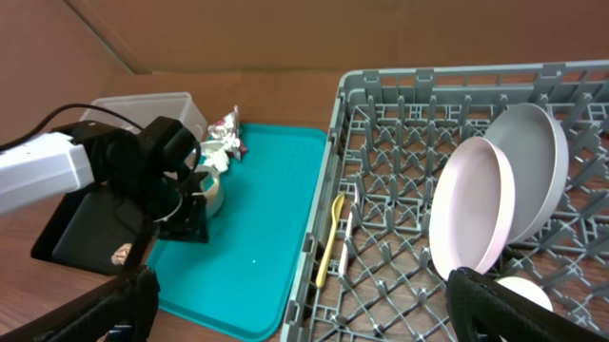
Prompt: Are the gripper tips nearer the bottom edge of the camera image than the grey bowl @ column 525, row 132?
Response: yes

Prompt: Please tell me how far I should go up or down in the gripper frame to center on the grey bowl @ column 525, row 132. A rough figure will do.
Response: down by 5 cm

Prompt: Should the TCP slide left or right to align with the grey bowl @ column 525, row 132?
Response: right

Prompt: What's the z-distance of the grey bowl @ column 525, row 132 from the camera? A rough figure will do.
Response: 40 cm

